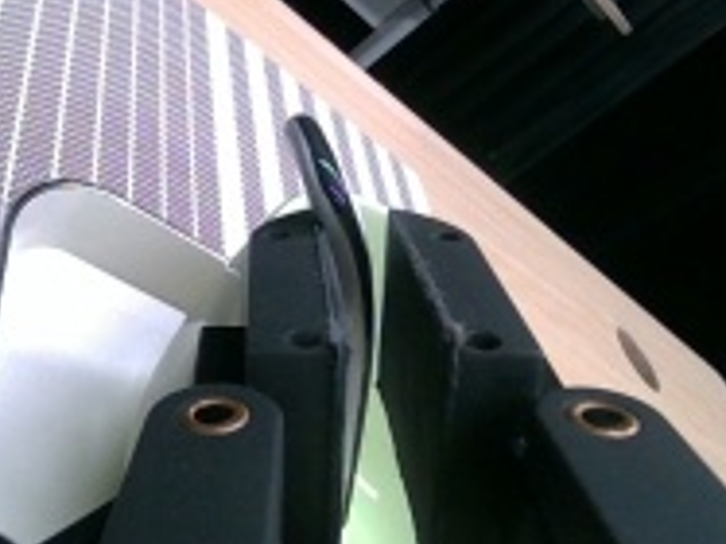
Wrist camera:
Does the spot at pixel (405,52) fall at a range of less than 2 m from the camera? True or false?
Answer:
False
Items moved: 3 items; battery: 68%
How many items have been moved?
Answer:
3 items
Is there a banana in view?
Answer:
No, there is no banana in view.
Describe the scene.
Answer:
Two black gripper jaws reach over a light wooden table, with a thin, dark, curved object between them. A smooth pale green item lies beneath, next to a white container and a striped mat. The area beyond the table is dark.
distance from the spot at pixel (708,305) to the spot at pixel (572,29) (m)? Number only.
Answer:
1.14
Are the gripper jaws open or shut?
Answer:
Open
